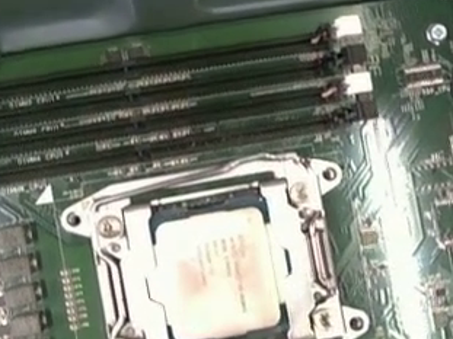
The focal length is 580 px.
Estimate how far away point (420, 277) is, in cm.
21.7
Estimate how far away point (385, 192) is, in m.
0.217
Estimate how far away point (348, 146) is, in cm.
21.7
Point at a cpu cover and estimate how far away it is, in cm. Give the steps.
Position in the image: (130, 271)
Edge pixels: (101, 296), (331, 251)
Apparent span = √((331 - 101)² + (296 - 251)²) = 234 px
True span ≈ 8.3 cm
Distance from the camera = focal length × true span / apparent span = 580 × 8.3 / 234 = 20.6 cm
